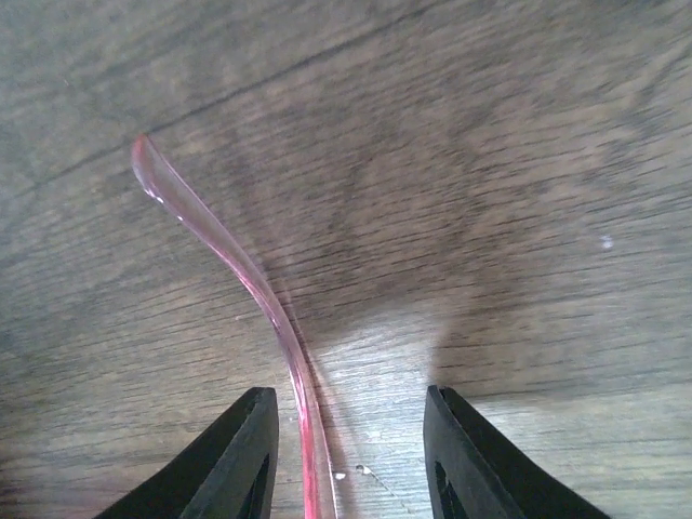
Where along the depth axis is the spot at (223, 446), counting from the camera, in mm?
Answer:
66 millimeters
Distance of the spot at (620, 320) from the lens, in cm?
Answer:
8.5 centimeters
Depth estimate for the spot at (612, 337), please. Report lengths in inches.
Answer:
3.4 inches
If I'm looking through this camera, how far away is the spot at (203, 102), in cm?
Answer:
9.4 centimeters
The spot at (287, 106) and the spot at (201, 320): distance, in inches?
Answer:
2.4 inches
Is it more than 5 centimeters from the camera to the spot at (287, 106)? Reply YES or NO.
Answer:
YES
